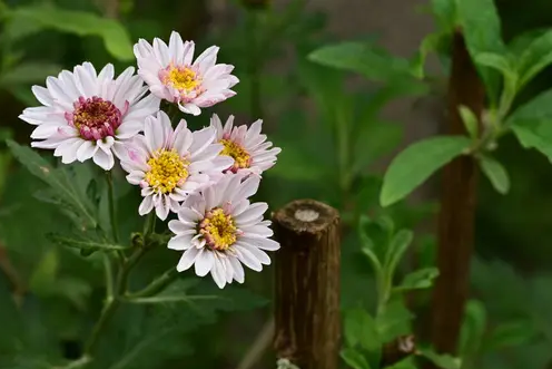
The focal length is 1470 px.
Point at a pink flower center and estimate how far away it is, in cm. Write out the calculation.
Location: (95, 117)
Edge pixels: (65, 116), (122, 119)
Size in pixels = √((122 − 65)² + (119 − 116)²) = 57 px
Actual size ≈ 2.1 cm
Depth = focal length × actual size / size in pixels = 1470 × 2.1 / 57 = 54.2 cm
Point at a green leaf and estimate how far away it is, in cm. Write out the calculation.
Location: (81, 27)
Edge pixels: (11, 10), (131, 44)
Size in pixels = √((131 − 11)² + (44 − 10)²) = 125 px
Actual size ≈ 6.2 cm
Depth = focal length × actual size / size in pixels = 1470 × 6.2 / 125 = 72.9 cm
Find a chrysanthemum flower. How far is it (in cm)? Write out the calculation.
Location: (89, 113)
Edge pixels: (32, 132), (157, 97)
Size in pixels = √((157 − 32)² + (132 − 97)²) = 130 px
Actual size ≈ 4.8 cm
Depth = focal length × actual size / size in pixels = 1470 × 4.8 / 130 = 54.3 cm
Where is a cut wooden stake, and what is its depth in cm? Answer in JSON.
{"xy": [306, 304], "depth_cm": 61.4}
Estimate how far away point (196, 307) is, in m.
0.625
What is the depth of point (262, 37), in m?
0.870
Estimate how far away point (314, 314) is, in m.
0.618
